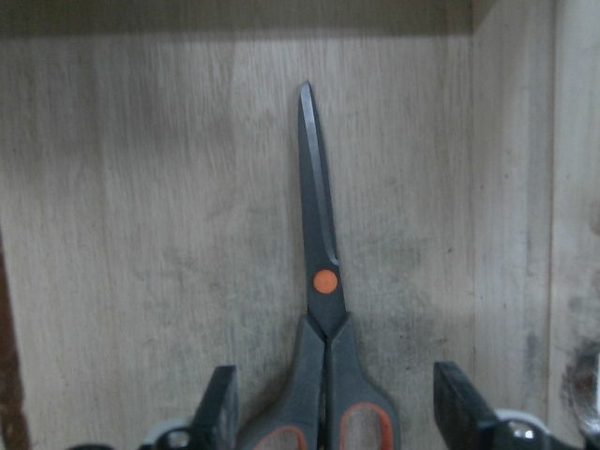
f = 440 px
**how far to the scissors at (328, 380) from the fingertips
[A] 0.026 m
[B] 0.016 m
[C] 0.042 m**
A

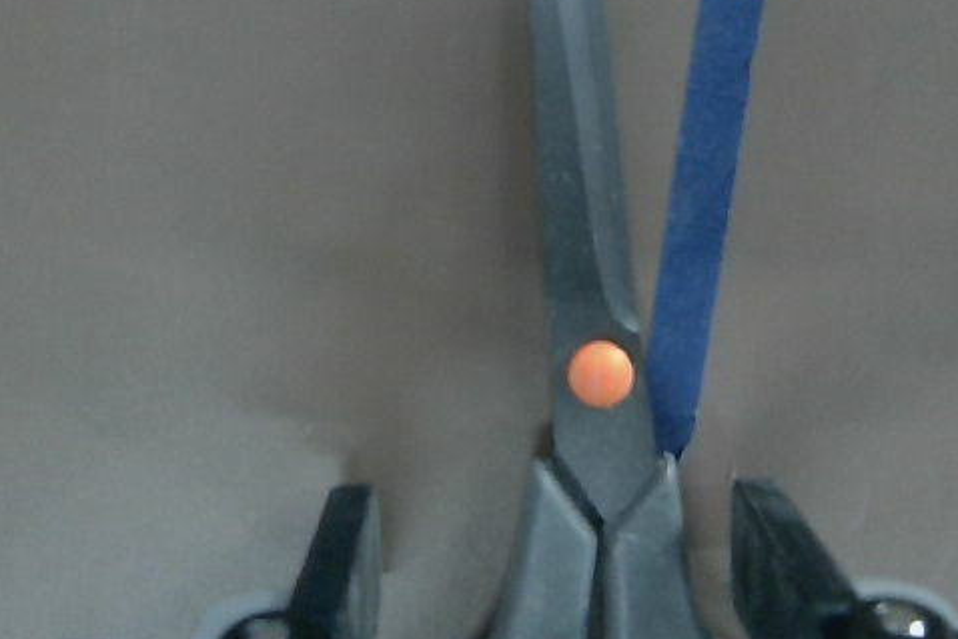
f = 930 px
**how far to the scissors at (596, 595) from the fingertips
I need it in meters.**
0.017 m

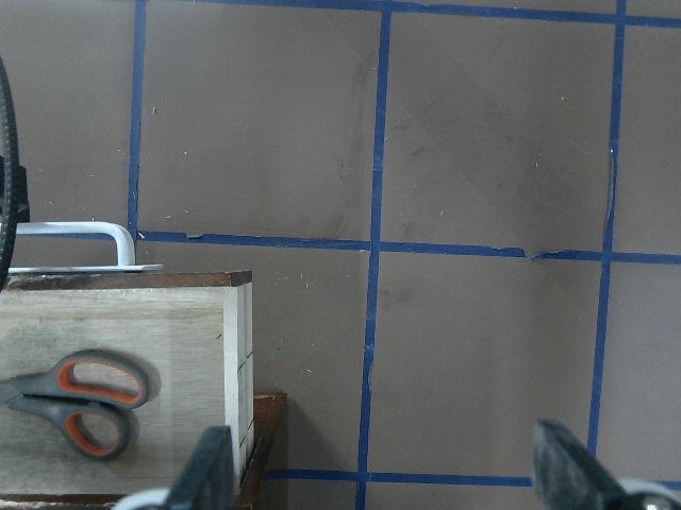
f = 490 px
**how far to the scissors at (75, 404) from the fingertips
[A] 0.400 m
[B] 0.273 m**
B

